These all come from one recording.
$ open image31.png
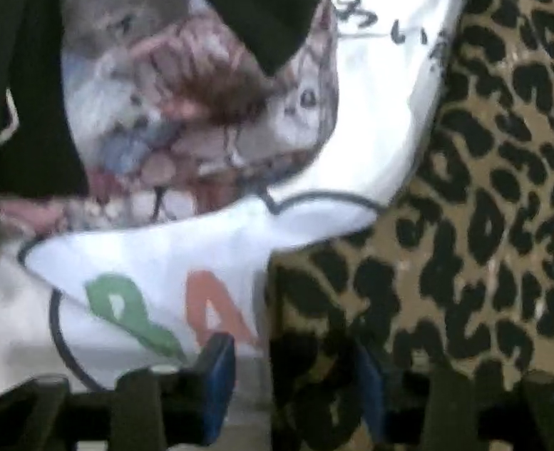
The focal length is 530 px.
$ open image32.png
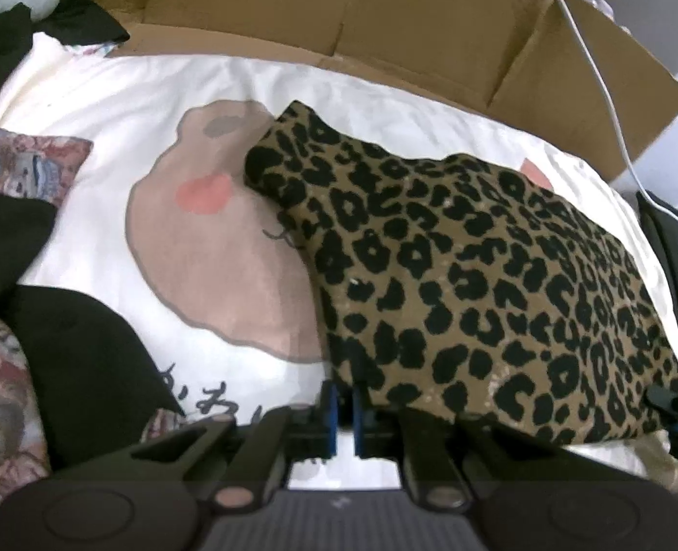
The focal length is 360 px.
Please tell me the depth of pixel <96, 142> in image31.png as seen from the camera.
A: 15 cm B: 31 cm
A: 15 cm
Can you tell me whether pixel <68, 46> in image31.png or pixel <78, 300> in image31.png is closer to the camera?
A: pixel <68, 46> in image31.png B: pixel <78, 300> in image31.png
A: pixel <68, 46> in image31.png
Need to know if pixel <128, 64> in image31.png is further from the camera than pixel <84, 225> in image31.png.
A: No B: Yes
A: No
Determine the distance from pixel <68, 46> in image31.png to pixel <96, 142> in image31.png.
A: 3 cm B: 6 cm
A: 3 cm
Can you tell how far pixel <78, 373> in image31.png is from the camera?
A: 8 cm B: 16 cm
B: 16 cm
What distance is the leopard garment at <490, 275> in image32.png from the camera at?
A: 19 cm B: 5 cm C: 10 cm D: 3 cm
A: 19 cm
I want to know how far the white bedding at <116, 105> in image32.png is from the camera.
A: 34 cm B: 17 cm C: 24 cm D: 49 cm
C: 24 cm
